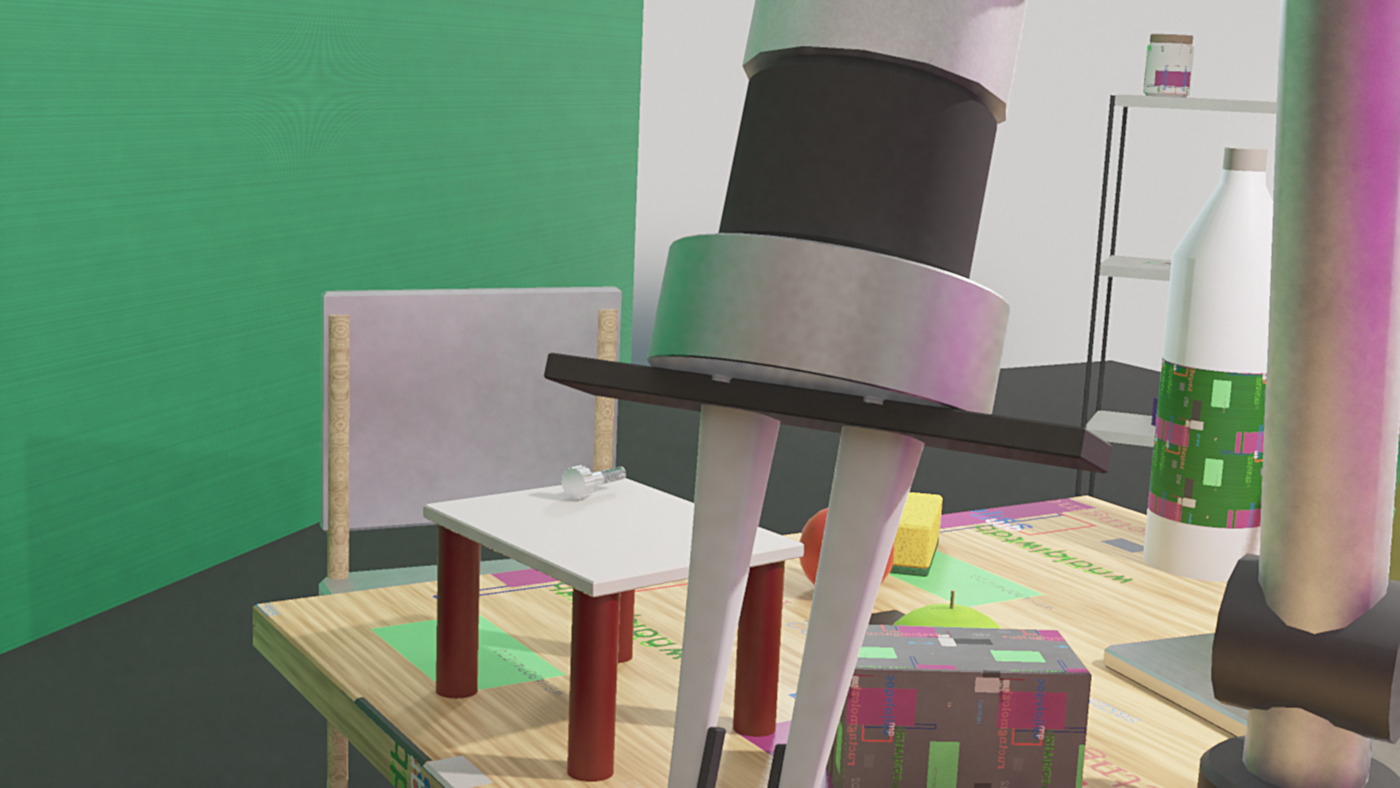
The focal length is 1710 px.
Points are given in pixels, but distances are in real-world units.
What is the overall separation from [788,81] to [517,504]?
645 mm

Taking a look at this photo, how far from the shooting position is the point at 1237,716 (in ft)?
3.123

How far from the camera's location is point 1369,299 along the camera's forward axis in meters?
0.711

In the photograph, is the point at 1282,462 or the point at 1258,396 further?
the point at 1258,396

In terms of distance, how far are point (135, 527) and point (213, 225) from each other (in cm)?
67.5

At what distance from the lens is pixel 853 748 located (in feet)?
2.707

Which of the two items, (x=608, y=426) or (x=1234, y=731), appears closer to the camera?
(x=1234, y=731)

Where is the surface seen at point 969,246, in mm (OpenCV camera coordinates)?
(55, -30, 348)

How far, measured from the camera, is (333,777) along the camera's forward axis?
7.797ft

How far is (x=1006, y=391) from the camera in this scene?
21.089 feet

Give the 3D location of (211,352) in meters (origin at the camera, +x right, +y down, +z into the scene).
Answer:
(-1.079, -0.092, 3.789)

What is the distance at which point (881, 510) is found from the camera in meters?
0.339

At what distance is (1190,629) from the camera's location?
3.731ft

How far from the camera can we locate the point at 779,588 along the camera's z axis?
2.994 feet

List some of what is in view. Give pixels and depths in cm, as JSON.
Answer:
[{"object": "bottle", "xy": [1214, 382], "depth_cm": 122.4}, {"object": "bolt", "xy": [586, 481], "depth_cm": 97.0}]

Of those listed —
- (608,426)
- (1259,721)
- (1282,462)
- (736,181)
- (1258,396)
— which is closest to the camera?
(736,181)

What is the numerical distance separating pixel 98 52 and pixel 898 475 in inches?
130.54

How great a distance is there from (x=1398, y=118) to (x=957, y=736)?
0.346 meters
